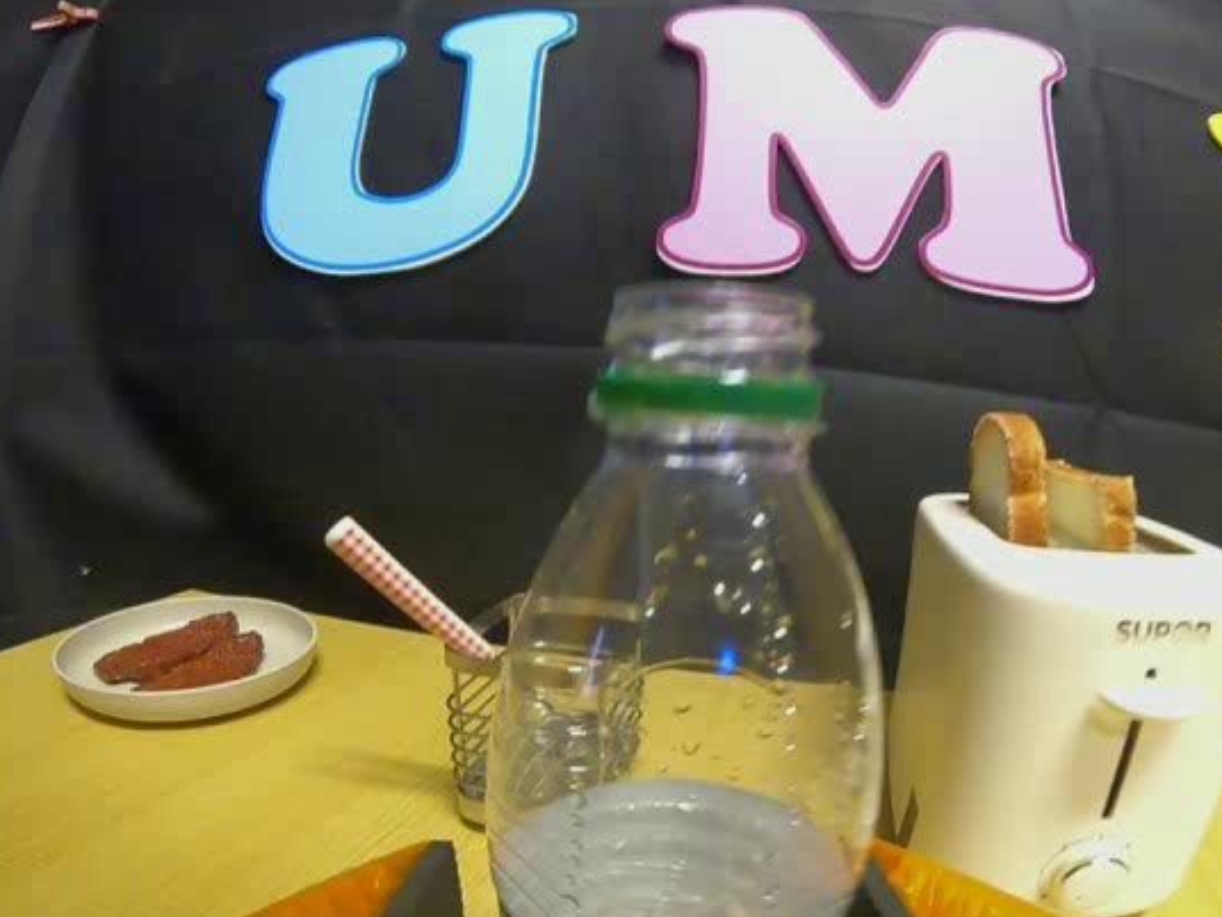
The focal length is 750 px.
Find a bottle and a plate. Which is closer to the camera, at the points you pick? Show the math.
Bottle: pixel (680, 774), depth: about 9.4 cm
Plate: pixel (128, 696), depth: about 37.2 cm
Compare the depths: 9.4 < 37.2
Closer: bottle
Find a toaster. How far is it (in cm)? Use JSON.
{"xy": [1081, 705], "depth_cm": 20.7}
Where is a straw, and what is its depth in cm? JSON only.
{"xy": [409, 589], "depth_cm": 28.2}
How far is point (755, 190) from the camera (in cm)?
51.4
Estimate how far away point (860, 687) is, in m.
0.100
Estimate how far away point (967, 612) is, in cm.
24.0
